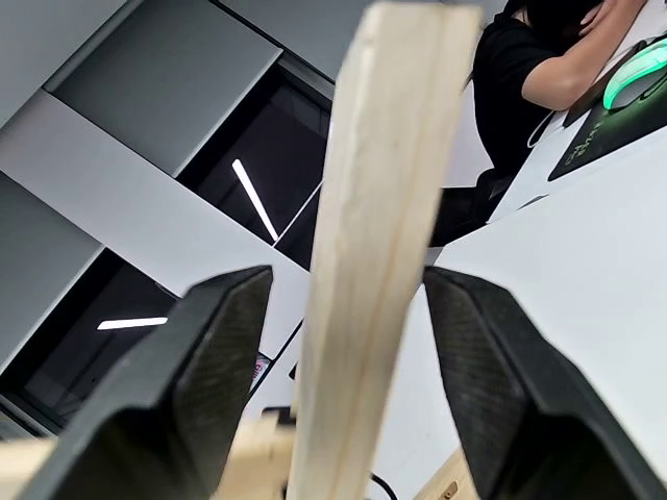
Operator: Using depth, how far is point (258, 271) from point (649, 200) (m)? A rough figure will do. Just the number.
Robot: 0.40
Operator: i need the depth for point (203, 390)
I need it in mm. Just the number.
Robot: 62
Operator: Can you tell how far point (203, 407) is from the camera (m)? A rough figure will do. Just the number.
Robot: 0.06
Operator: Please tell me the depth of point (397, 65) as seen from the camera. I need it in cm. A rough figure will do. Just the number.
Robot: 7
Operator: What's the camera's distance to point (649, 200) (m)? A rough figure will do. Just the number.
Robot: 0.30
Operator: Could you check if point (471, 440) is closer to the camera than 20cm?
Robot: yes
